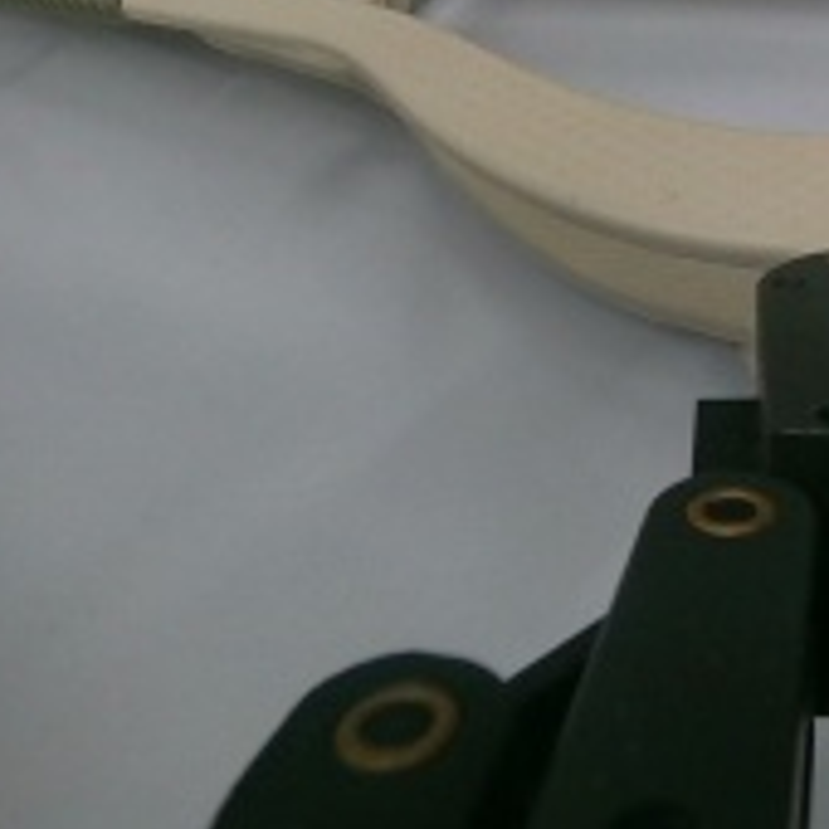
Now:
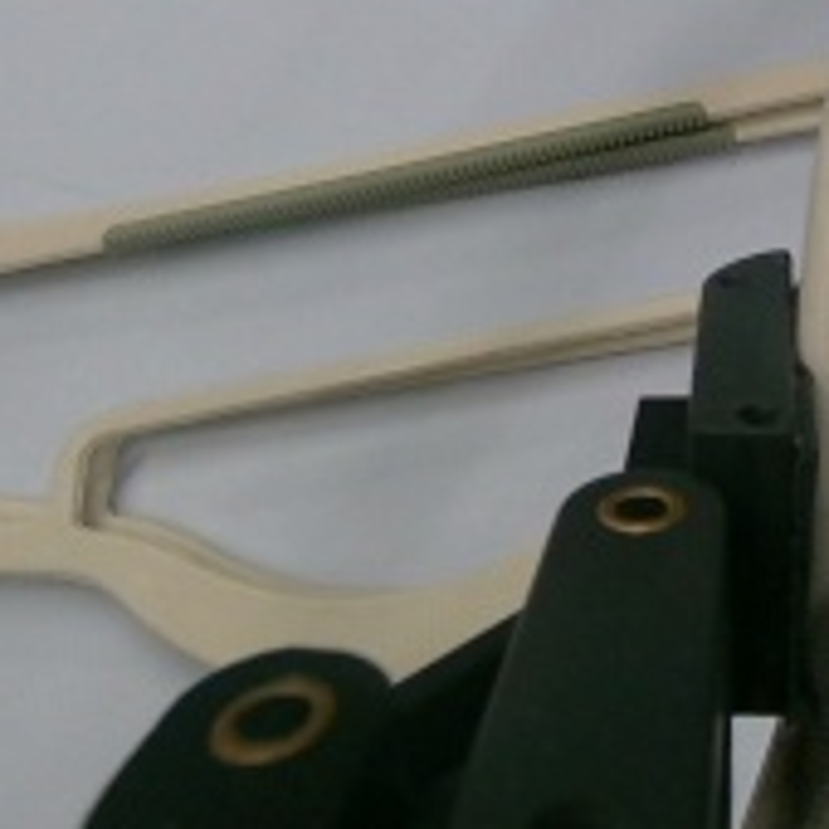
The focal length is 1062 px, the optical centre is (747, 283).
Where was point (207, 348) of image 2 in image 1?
out of view
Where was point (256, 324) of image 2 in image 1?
out of view
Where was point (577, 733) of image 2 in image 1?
on the gripper
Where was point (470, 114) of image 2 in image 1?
out of view
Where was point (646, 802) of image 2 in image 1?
on the gripper
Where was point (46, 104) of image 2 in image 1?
out of view
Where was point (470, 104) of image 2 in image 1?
out of view
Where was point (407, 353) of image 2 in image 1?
out of view
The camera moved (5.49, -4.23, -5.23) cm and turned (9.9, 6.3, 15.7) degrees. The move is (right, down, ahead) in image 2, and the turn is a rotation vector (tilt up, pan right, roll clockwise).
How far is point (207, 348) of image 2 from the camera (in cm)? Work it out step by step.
Same point in image 1: out of view, so can't triangulate
Depth by eye ≈ 25.0 cm
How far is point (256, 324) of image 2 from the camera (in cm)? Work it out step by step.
Same point in image 1: out of view, so can't triangulate
Depth by eye ≈ 25.2 cm
